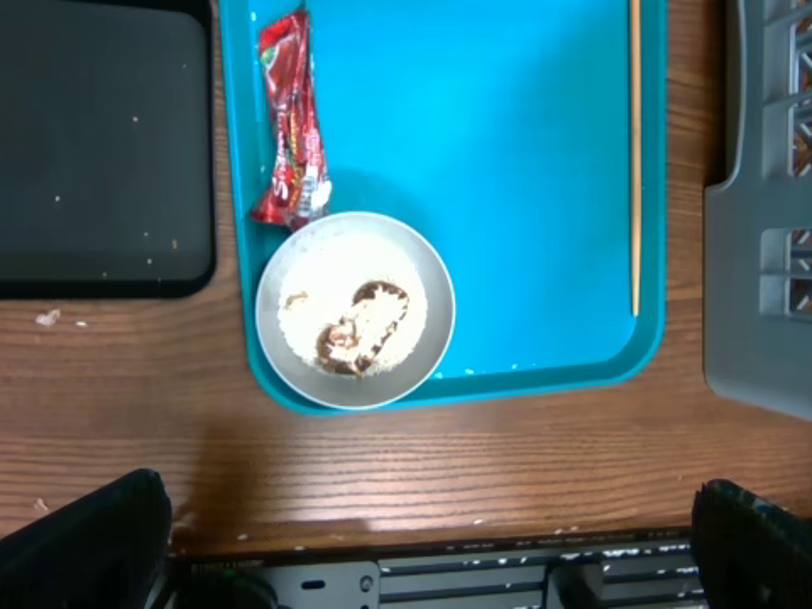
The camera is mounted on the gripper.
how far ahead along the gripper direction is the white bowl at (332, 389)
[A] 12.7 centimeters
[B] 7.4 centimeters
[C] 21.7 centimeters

C

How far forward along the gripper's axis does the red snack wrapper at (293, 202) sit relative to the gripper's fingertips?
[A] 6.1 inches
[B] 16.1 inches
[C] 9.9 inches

C

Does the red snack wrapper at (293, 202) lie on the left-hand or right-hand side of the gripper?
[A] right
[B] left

B

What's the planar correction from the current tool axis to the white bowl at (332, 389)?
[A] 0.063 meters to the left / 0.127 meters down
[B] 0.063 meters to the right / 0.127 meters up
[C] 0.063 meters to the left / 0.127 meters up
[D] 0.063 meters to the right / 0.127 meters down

A

